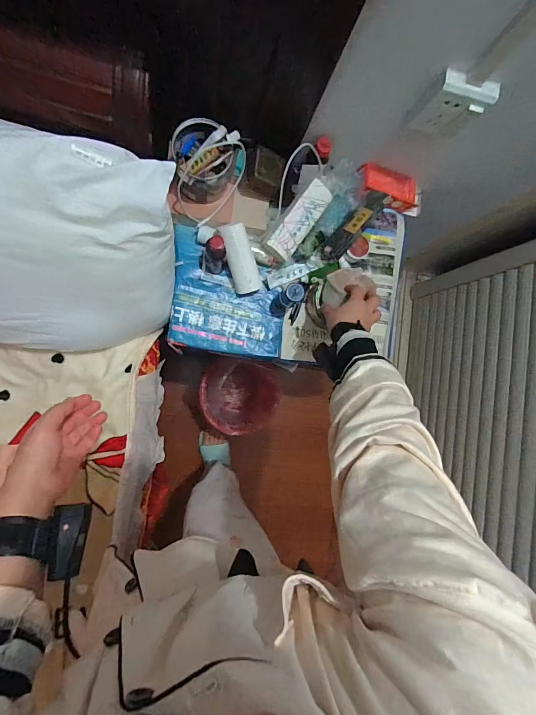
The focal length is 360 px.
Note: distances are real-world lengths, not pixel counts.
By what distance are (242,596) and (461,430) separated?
88.0 cm

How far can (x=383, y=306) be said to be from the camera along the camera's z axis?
79.3cm

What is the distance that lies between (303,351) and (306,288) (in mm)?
131

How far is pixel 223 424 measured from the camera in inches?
41.20

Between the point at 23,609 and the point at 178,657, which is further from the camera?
the point at 23,609

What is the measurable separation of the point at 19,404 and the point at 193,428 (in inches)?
23.83

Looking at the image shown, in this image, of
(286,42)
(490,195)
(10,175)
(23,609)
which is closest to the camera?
(23,609)

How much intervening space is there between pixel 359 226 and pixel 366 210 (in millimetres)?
34

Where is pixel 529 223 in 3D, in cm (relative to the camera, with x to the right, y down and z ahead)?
(61.8, -31.7, 84.9)

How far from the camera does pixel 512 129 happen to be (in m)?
0.839

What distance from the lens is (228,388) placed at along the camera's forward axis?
1.254 meters

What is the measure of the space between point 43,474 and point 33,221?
33.9cm

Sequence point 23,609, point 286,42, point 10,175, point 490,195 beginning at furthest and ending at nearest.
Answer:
point 490,195, point 286,42, point 10,175, point 23,609

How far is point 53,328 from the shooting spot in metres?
0.648

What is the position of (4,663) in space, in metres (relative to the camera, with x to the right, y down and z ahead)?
(-0.214, 0.249, 0.293)

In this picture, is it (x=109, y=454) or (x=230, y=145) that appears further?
(x=109, y=454)

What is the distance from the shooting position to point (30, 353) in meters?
0.687

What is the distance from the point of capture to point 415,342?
4.048 ft

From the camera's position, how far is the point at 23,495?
1.210ft

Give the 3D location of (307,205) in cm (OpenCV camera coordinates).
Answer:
(7.4, -28.4, 67.1)

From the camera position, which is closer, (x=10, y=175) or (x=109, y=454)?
(x=10, y=175)

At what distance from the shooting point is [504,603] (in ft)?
0.633

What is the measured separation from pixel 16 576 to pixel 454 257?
1239 mm
